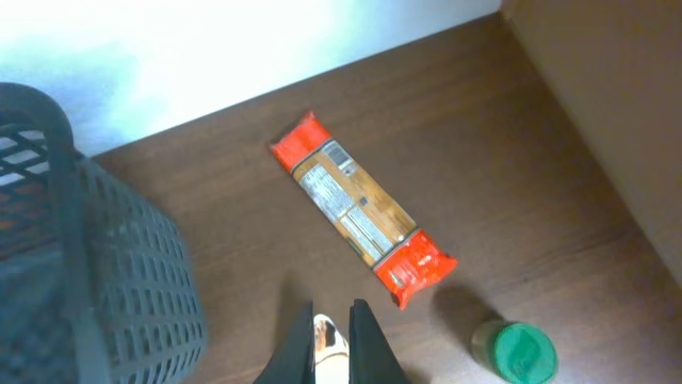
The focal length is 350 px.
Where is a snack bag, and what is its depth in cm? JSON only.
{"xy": [396, 249], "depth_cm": 46.3}
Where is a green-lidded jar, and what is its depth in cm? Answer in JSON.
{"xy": [513, 347], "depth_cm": 37.3}
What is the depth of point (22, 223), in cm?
41.7
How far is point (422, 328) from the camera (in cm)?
46.1
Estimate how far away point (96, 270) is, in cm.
23.1
